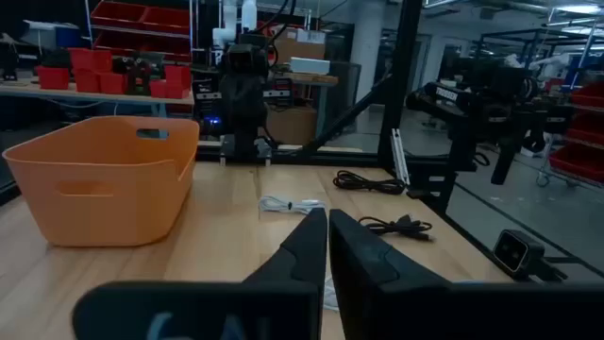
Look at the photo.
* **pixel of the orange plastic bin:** (x=104, y=179)
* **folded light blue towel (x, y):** Not found
